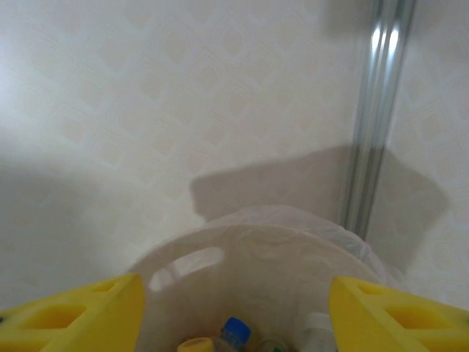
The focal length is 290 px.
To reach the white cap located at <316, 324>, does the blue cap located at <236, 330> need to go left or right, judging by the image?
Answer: right
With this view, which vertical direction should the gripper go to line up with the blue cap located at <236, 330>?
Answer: down
